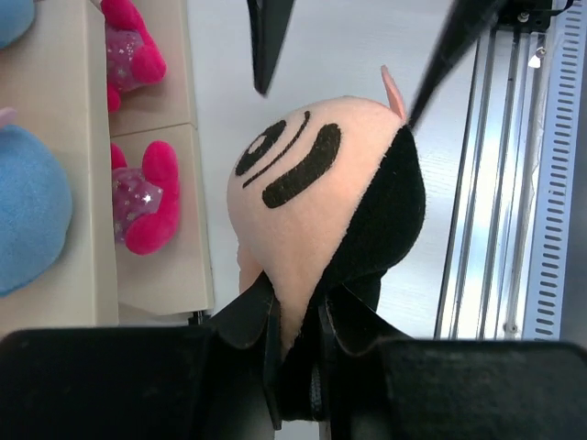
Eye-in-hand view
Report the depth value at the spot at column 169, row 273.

Measured from the camera, the spot at column 169, row 273 is 41.5 cm away.

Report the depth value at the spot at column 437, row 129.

Measured from the camera, the spot at column 437, row 129 is 45.1 cm away.

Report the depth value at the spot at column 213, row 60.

Measured from the camera, the spot at column 213, row 60 is 49.1 cm away.

